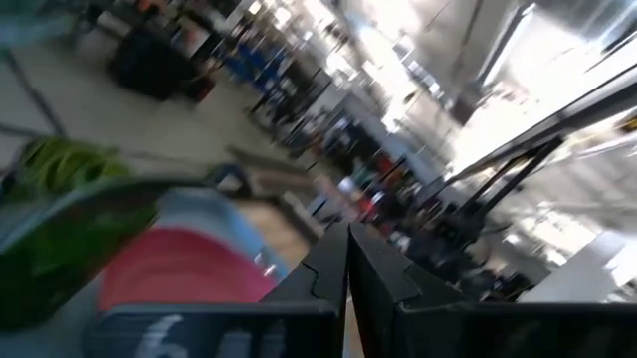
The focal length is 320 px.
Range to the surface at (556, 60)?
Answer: Around 245.6 cm
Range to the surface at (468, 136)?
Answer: Around 437.7 cm
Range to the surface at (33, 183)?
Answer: Around 18.1 cm
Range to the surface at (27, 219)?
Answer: Around 18.2 cm
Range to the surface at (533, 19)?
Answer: Around 243.2 cm
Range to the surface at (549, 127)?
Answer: Around 239.8 cm
